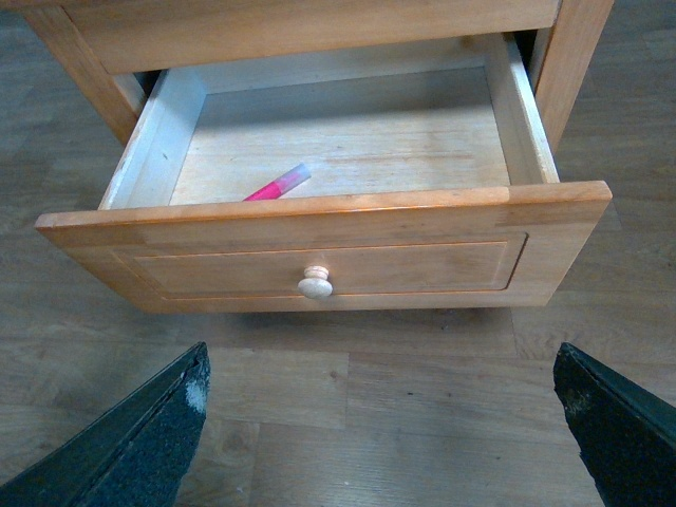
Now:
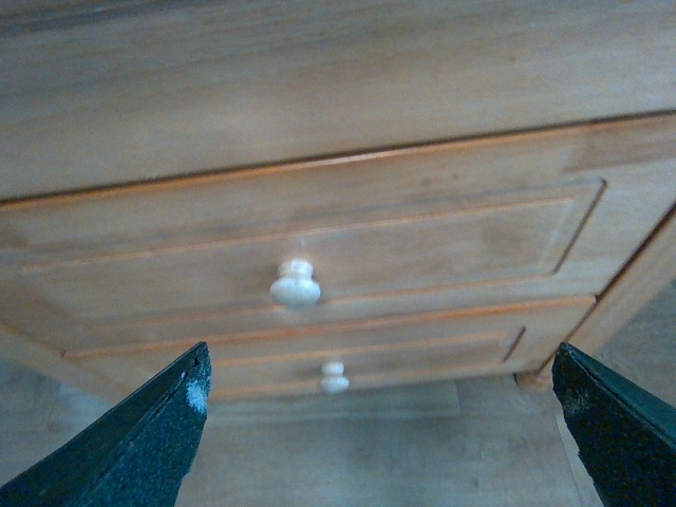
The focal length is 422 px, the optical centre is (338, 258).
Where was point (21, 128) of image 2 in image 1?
[223, 25]
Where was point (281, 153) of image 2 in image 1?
[328, 45]
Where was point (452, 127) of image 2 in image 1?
[404, 36]
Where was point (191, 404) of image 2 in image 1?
on the gripper
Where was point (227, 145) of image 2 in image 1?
[305, 39]
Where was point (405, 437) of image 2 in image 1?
hidden
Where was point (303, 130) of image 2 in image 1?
[339, 33]
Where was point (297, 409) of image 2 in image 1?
hidden
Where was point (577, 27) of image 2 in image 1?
out of view
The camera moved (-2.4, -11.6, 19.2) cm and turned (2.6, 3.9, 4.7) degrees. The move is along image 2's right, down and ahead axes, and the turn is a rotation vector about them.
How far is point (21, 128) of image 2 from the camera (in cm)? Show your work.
Match in image 1: (223, 25)
Lens distortion: small
Without the rotation = (223, 25) rotated by (-2.6, -3.9, -4.7) degrees = (177, 56)
Shift in x = 177 - 21 = 156 px
Pixels from centre = 177 - 338 = -161 px
Depth = (focal length * move right - pixels from centre * move ahead) / shift = (422 * (-2.4) - (-161) * 19.2) / 156 = (-1012.8 - (-3091.2)) / 156 = 2078.4 / 156 = 13.3 cm
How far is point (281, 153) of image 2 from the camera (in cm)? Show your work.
Match in image 1: (328, 45)
Lens distortion: small
Without the rotation = (328, 45) rotated by (-2.6, -3.9, -4.7) degrees = (283, 70)
Shift in y = 70 - 153 = -83 px
Pixels from centre = 70 - 258 = -188 px
Depth = (focal length * move down - pixels from centre * move ahead) / shift = (422 * (-11.6) - (-188) * 19.2) / (-83) = (-4895.2 - (-3609.6)) / (-83) = -1285.6 / (-83) = 15.5 cm
